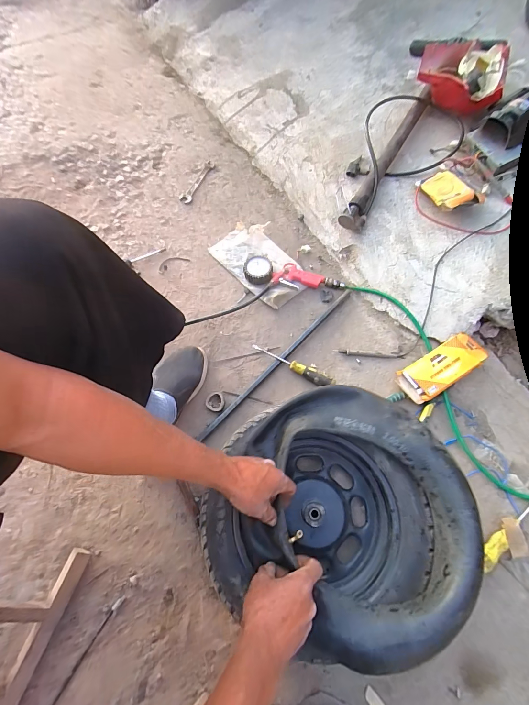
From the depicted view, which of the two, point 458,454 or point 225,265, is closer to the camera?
point 458,454

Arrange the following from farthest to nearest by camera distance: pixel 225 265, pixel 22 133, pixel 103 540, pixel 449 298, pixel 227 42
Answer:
pixel 227 42 → pixel 22 133 → pixel 225 265 → pixel 449 298 → pixel 103 540

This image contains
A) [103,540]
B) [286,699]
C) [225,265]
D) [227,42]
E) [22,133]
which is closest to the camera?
[286,699]

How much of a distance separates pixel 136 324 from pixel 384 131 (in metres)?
0.96

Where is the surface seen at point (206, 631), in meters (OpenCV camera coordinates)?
(-0.099, 0.478, 0.534)

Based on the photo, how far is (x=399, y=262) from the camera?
0.76 m

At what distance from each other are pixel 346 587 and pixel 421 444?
264 mm

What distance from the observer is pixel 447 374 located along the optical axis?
64.3 cm

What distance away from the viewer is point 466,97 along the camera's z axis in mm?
804

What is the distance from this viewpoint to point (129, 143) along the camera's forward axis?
40.85 inches

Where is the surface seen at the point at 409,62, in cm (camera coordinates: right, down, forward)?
(48.0, -95.8, 103.2)

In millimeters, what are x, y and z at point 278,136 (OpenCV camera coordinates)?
(45, -697, 1005)

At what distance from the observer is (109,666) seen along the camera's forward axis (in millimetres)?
525

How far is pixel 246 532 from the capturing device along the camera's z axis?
0.51 m

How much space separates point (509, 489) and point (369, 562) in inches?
12.36

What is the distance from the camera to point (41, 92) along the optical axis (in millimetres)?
1155

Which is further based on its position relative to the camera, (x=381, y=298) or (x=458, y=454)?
(x=381, y=298)

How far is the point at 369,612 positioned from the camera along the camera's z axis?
1.392 ft

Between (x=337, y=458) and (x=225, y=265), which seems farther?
(x=225, y=265)

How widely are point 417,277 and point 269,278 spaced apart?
1.149 ft

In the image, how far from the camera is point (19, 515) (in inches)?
24.11

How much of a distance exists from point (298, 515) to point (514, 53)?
1.51 metres

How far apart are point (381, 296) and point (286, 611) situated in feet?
2.13
